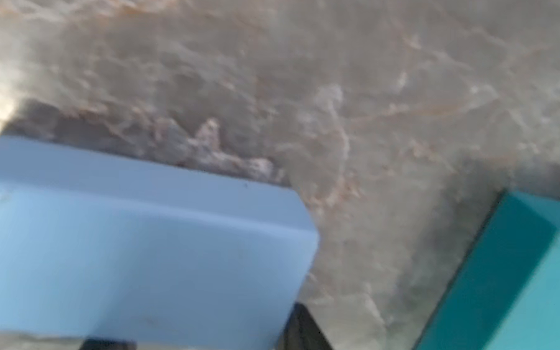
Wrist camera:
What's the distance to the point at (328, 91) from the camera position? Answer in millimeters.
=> Its depth is about 85 millimeters.
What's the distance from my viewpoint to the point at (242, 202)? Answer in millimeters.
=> Roughly 81 millimeters from the viewpoint.
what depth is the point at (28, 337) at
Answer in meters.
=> 0.093 meters from the camera.
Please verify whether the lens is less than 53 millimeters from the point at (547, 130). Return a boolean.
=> False
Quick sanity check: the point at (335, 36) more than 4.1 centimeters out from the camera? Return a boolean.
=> True
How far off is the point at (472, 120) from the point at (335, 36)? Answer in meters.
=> About 0.038 meters, straight-line.
